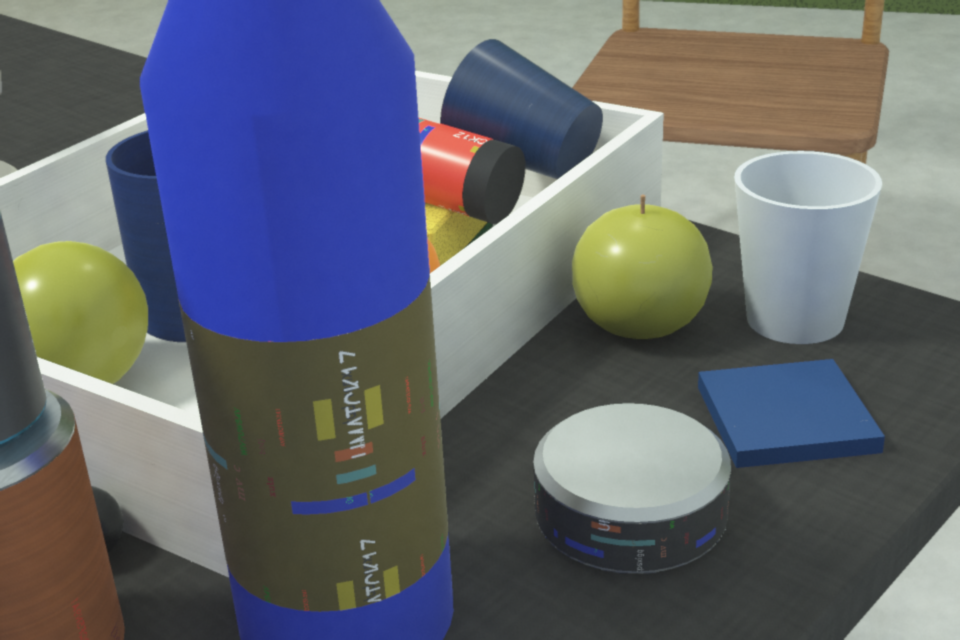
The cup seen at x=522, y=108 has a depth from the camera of 0.760 metres.
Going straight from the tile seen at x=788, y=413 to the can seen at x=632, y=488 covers 0.125 metres.
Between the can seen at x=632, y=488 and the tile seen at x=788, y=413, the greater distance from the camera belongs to the tile.
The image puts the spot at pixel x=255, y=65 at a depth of 0.381 metres.
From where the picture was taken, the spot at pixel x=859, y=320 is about 0.720 metres away.
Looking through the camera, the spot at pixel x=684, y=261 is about 0.675 metres away.
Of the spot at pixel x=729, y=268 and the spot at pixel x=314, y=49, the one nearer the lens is the spot at pixel x=314, y=49.
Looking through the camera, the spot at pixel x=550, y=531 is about 0.556 metres away.
